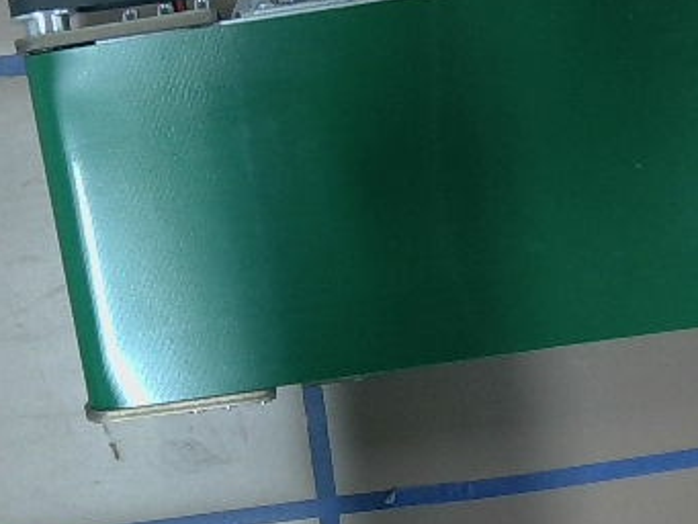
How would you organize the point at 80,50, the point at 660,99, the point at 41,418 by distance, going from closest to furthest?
the point at 80,50, the point at 660,99, the point at 41,418

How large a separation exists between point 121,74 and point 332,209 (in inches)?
3.91

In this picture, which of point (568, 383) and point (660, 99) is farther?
point (568, 383)

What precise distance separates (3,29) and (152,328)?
0.162m

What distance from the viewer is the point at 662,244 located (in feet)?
1.299

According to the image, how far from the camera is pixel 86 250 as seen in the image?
0.379 m

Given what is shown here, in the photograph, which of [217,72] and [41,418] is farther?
[41,418]

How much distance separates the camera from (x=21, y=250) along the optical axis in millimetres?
447

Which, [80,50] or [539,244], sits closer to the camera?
[80,50]

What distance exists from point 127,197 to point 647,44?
0.700 feet

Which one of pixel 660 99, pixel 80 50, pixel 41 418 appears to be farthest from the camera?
pixel 41 418

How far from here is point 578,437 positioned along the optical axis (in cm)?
48.5

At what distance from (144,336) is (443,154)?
14.2 centimetres

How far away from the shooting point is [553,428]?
0.484 metres

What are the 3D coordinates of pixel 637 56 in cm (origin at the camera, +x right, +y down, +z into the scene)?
(11.2, -8.1, 38.3)

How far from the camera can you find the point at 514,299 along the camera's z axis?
394 millimetres

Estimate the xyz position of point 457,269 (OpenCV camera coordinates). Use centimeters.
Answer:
(4.4, 0.3, 39.1)

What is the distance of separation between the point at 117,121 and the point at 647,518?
1.082 ft

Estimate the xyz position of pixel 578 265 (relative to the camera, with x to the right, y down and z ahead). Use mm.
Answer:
(92, 1, 394)

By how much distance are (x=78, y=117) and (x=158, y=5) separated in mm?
58

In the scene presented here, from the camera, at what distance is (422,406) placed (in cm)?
47.6

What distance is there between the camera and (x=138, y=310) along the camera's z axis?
1.259 feet

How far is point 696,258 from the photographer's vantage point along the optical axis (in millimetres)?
398
